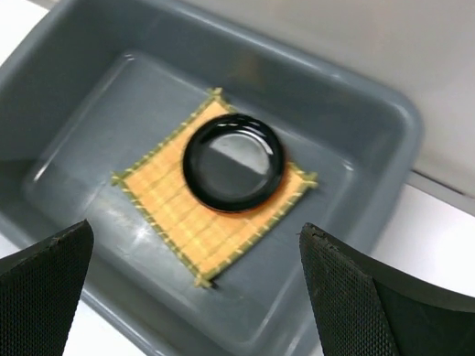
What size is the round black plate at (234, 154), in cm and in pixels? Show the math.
True size ≈ 14.6 cm
Edges: (191, 191), (276, 135)
Size in pixels = √((276 − 191)² + (191 − 135)²) = 102 px
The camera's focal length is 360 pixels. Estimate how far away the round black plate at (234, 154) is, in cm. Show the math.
Depth = focal length × true size ÷ size in pixels = 360 × 14.6 ÷ 102 = 51.5 cm
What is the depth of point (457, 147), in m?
0.427
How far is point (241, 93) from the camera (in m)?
0.544
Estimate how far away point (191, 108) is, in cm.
58.3
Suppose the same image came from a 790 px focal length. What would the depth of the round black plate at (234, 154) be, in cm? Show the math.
Depth = focal length × true size ÷ size in pixels = 790 × 14.6 ÷ 102 = 113.1 cm
